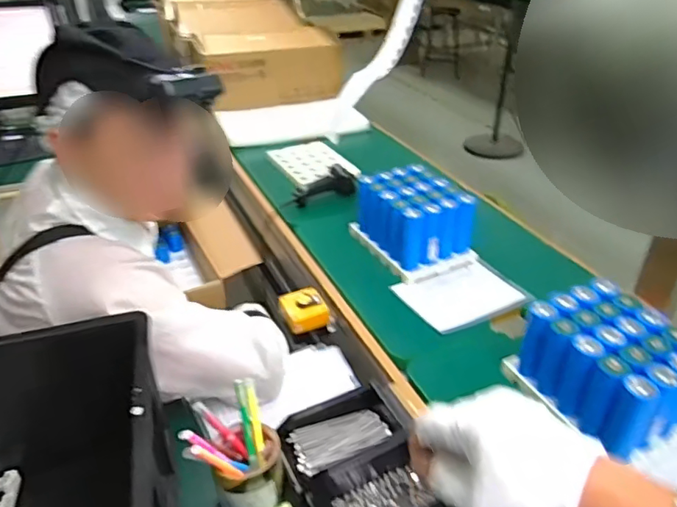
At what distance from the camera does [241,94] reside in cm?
199.8

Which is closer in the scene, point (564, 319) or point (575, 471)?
point (575, 471)

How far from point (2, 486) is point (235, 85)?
5.041ft

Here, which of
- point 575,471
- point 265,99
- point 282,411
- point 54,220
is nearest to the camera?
point 575,471

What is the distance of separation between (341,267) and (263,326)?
277 millimetres

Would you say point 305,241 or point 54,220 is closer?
point 54,220

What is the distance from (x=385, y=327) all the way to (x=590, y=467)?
25.79 inches

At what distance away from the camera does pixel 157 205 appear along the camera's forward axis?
0.818 m

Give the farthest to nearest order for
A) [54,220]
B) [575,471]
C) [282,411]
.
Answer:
[282,411]
[54,220]
[575,471]

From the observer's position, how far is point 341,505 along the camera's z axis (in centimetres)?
70.9

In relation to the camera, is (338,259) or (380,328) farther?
(338,259)

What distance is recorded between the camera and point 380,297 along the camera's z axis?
106.5 centimetres

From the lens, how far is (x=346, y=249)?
48.41 inches

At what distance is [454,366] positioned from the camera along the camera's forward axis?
2.917ft

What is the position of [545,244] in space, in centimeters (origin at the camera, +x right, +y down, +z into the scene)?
(49.2, -2.2, 124.6)

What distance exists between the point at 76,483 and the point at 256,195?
844mm

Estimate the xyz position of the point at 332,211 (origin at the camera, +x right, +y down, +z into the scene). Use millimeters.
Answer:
(-14, -106, 1360)

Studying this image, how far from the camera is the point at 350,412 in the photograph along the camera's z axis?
0.822 meters

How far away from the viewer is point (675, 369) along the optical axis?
2.211 feet

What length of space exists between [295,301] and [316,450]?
0.342m

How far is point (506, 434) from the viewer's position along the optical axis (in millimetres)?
340

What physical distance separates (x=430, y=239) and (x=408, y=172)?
20.3 centimetres

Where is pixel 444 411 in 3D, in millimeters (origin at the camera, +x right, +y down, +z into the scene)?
(73, 109, 368)
